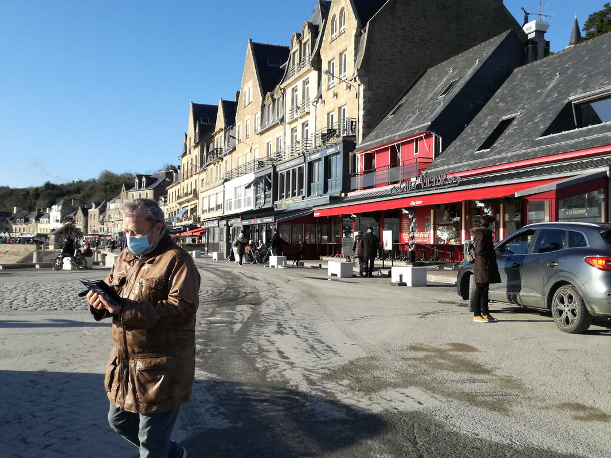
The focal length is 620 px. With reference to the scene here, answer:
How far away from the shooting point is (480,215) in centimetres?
2280

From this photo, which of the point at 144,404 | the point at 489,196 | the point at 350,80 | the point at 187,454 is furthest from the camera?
the point at 350,80

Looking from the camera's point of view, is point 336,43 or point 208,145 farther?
point 208,145

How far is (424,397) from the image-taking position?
5.53m

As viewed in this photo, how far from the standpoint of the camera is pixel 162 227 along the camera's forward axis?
10.9 feet

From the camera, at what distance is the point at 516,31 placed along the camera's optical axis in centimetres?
3084

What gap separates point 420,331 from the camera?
9.18m

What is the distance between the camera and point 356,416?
16.1 feet

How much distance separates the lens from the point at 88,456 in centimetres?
393

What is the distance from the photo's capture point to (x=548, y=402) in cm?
544

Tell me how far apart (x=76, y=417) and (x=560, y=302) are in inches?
277

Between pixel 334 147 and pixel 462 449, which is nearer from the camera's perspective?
pixel 462 449

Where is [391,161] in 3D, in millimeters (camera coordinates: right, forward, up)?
(4160, 30484, 3277)

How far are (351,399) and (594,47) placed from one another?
71.1ft

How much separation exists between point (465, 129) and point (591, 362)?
20316 mm

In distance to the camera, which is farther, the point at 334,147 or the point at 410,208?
the point at 334,147

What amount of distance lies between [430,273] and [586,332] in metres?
11.9

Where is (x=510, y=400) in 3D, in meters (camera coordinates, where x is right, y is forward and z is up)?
(1.76, 5.49, -1.48)

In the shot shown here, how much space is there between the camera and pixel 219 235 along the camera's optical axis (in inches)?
2111

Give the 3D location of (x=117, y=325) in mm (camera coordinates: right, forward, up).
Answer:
(-968, 3154, -499)

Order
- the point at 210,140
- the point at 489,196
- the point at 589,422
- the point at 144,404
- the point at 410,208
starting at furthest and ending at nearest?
the point at 210,140, the point at 410,208, the point at 489,196, the point at 589,422, the point at 144,404

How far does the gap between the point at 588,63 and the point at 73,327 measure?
1995 cm

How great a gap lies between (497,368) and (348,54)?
98.9 feet
